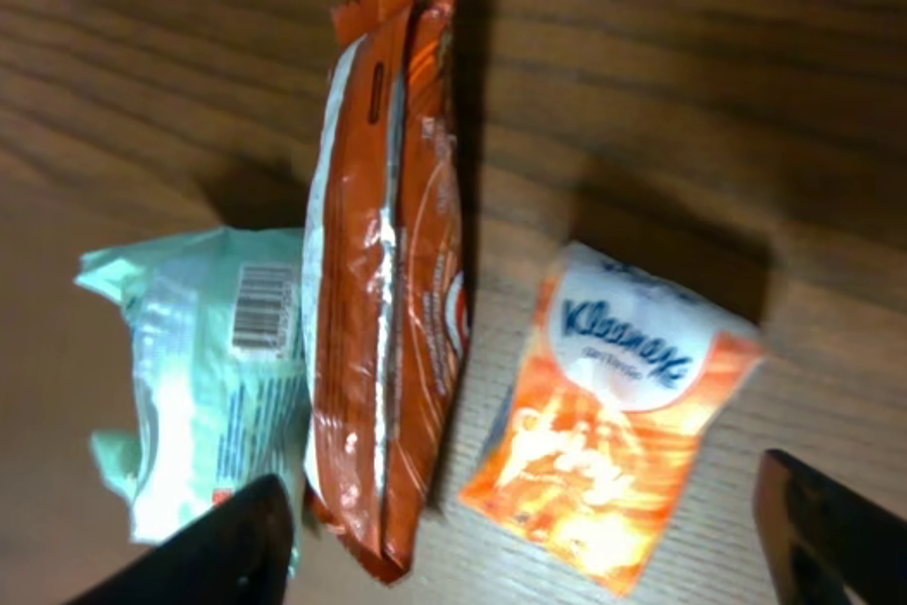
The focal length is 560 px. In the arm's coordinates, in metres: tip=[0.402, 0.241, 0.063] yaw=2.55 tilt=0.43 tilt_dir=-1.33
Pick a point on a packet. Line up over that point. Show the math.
Packet: pixel (640, 355)
Where the gripper would land: (559, 437)
Error right in the picture ~ 0.018 m
Error up in the picture ~ 0.020 m
Picture right, in the arm's axes = (cos(yaw), sin(yaw)) = (cos(2.55), sin(2.55)) = (-0.830, 0.558)
Picture up, in the arm's axes = (-sin(yaw), cos(yaw)) = (-0.558, -0.830)
Move = error right * picture right + error up * picture up = 0.018 * (-0.830, 0.558) + 0.020 * (-0.558, -0.830) = (-0.026, -0.007) m
Goal = tip + move = (0.402, 0.241) + (-0.026, -0.007) = (0.376, 0.234) m
Distance to move = sqrt((-0.026)**2 + (-0.007)**2) = 0.027 m
Lined up already (within 0.02 m)? 0.027 >= 0.02, so no
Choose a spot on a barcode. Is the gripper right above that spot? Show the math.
Barcode: pixel (264, 292)
Where the gripper would land: (559, 437)
Error right in the picture ~ -0.084 m
Error up in the picture ~ 0.030 m
Picture right, in the arm's axes = (cos(yaw), sin(yaw)) = (cos(2.55), sin(2.55)) = (-0.830, 0.558)
Picture up, in the arm's axes = (-sin(yaw), cos(yaw)) = (-0.558, -0.830)
Move = error right * picture right + error up * picture up = -0.084 * (-0.830, 0.558) + 0.030 * (-0.558, -0.830) = (0.053, -0.072) m
Goal = tip + move = (0.402, 0.241) + (0.053, -0.072) = (0.455, 0.169) m
Distance to move = sqrt(0.053**2 + (-0.072)**2) = 0.089 m
Lined up (within 0.02 m)? 0.089 >= 0.02, so no
